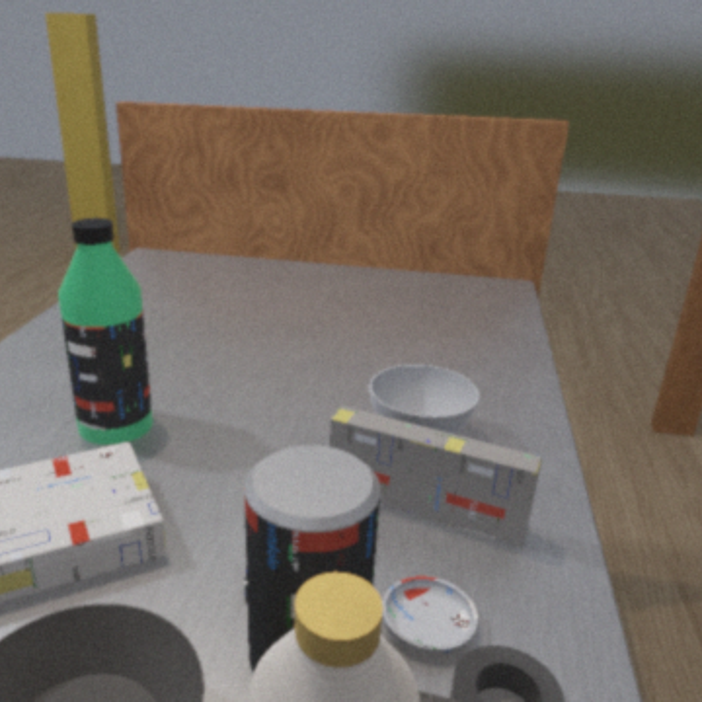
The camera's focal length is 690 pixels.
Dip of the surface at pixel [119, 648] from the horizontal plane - 54°
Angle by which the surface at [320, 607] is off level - 0°
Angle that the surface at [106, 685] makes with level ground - 1°
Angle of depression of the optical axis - 26°
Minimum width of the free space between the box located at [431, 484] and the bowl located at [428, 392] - 4 cm
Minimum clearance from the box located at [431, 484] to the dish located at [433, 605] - 6 cm
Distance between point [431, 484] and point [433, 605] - 9 cm
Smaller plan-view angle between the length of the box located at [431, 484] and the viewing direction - 69°
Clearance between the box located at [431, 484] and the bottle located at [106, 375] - 17 cm
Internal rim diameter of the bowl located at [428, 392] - 9 cm
